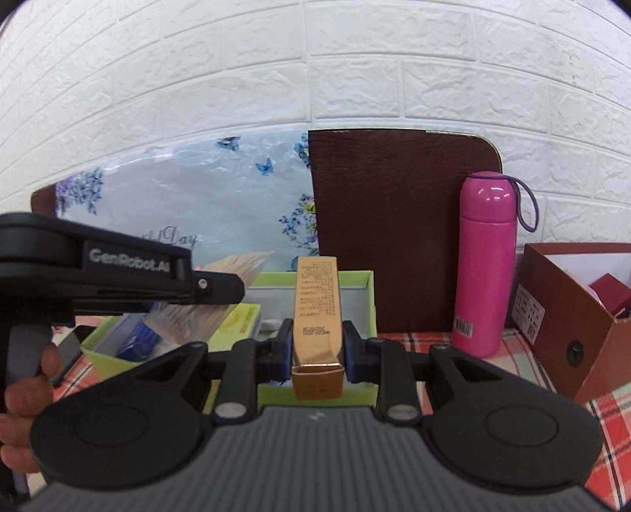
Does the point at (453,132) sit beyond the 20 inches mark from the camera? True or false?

False

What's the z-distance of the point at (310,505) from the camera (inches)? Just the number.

1.3

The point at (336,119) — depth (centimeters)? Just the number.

29.5

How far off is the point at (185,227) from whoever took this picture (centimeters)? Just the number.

34.6

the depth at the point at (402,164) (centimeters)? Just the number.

28.3

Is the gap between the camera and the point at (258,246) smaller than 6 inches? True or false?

False

